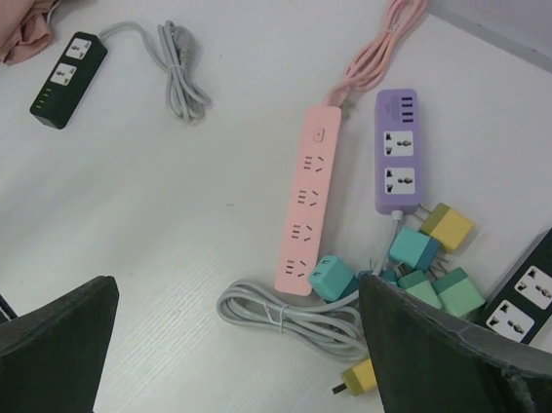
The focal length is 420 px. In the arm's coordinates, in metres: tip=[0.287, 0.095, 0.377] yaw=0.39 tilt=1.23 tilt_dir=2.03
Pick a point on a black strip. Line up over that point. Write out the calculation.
Black strip: at (538, 284)
Where the gripper would land: (296, 350)
Error right in the picture ≈ 0.250 m
Error up in the picture ≈ 0.059 m
Picture right, in the arm's axes = (cos(yaw), sin(yaw)) = (cos(0.39), sin(0.39)) = (0.925, 0.380)
Picture up, in the arm's axes = (-sin(yaw), cos(yaw)) = (-0.380, 0.925)
Move = error right × picture right + error up × picture up = 0.250 × (0.925, 0.380) + 0.059 × (-0.380, 0.925) = (0.209, 0.150) m
New position = tip + move = (0.287, 0.095) + (0.209, 0.150) = (0.496, 0.245) m
Distance to move = √(0.209² + 0.150²) = 0.257 m
Lined up before moving (within 0.02 m)? 0.257 ≥ 0.02, so no
